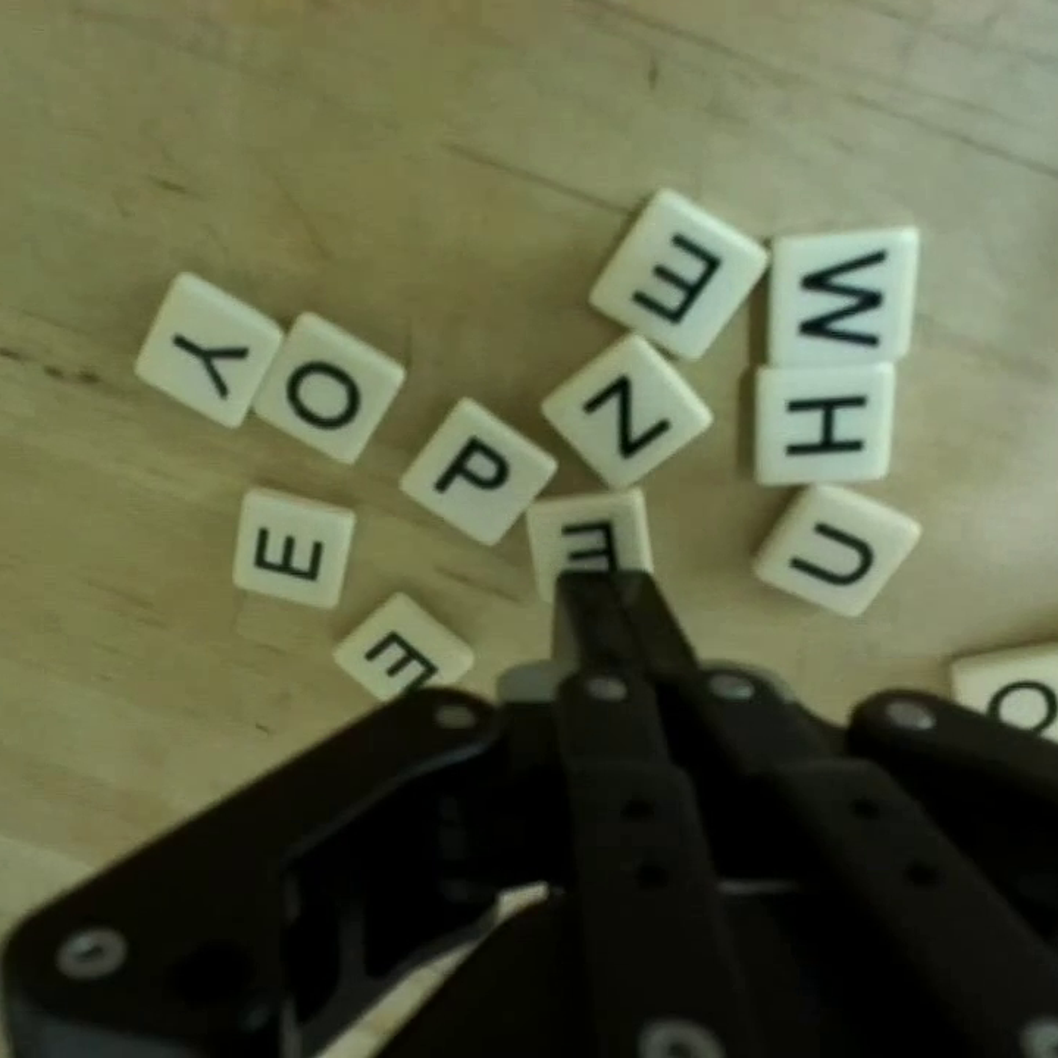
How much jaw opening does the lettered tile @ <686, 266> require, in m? 0.02 m.
